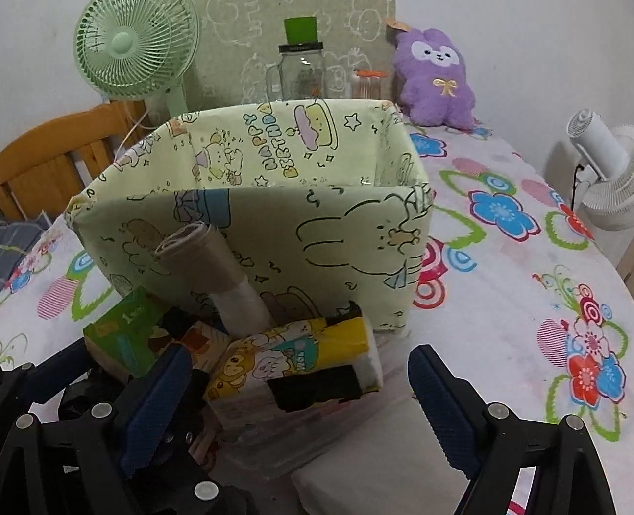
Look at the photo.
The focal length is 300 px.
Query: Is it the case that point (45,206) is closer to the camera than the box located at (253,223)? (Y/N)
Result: N
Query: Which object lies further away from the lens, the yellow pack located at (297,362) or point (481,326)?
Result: point (481,326)
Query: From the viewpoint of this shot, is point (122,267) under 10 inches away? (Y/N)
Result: Y
